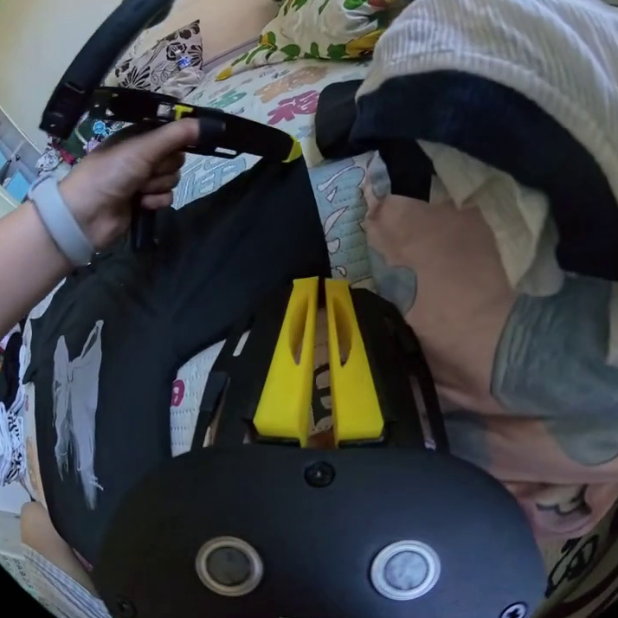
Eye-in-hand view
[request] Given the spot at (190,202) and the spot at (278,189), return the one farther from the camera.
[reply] the spot at (190,202)
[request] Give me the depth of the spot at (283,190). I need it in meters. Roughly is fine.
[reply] 0.17 m
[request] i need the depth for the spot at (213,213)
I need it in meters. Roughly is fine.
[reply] 0.18 m
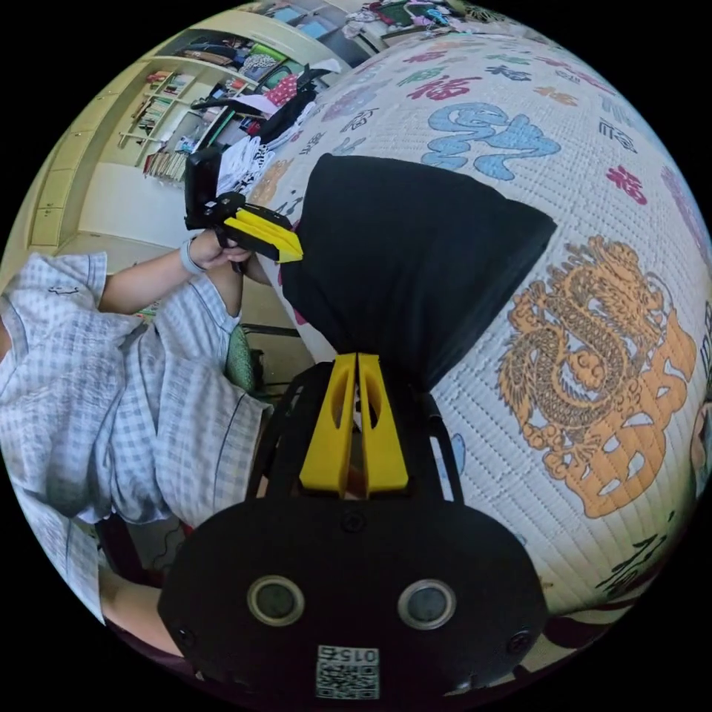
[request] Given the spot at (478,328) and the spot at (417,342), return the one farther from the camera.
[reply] the spot at (417,342)
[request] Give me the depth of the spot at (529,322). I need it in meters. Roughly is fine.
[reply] 0.10 m
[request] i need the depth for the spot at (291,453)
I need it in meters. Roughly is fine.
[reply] 0.07 m
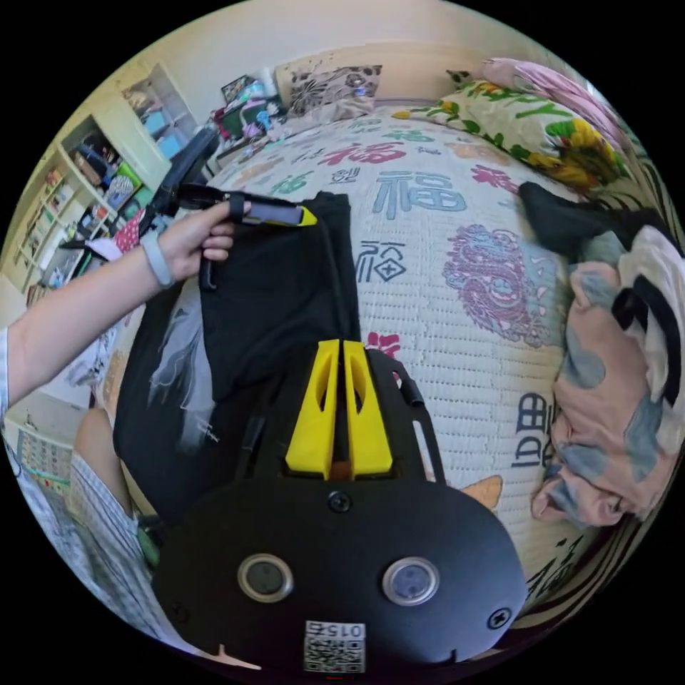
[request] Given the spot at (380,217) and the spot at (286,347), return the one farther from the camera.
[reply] the spot at (380,217)
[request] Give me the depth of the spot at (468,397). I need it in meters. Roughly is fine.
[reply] 0.13 m
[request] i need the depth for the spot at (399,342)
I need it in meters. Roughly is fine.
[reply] 0.16 m
